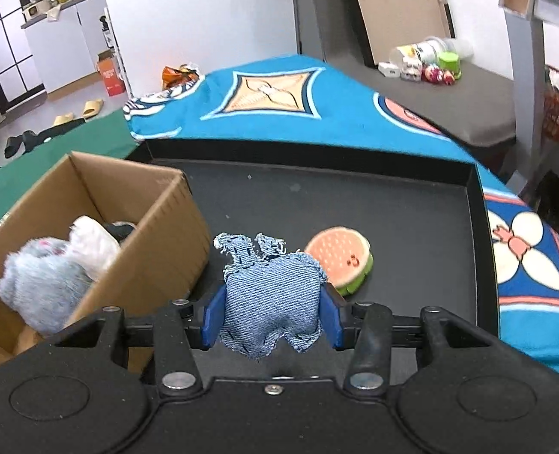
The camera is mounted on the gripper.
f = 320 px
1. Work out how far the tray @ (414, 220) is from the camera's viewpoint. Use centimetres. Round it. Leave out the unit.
29
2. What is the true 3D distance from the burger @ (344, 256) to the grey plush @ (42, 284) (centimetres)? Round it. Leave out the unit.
24
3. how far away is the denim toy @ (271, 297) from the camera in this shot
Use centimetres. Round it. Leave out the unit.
13
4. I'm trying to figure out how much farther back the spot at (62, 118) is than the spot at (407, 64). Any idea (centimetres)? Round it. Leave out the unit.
100
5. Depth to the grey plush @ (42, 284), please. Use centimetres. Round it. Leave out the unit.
19
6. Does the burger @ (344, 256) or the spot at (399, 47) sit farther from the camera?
spot at (399, 47)
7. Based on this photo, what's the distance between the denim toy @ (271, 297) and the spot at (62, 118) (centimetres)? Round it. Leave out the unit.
212
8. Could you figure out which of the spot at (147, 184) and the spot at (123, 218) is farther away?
spot at (123, 218)
